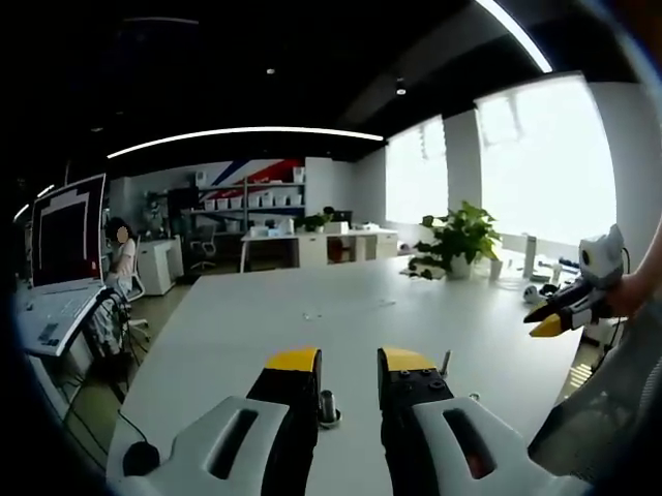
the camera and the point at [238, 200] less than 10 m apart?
yes
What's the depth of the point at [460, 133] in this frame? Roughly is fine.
about 2.3 m
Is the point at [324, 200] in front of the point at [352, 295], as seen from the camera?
no
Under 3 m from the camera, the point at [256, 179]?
no
